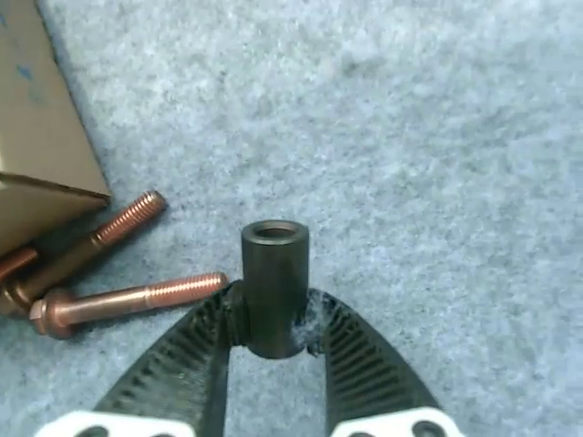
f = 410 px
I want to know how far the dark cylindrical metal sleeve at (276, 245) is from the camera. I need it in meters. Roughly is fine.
0.10 m
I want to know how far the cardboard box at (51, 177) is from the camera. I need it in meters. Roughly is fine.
0.14 m
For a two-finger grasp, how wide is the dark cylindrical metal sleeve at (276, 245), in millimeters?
17 mm
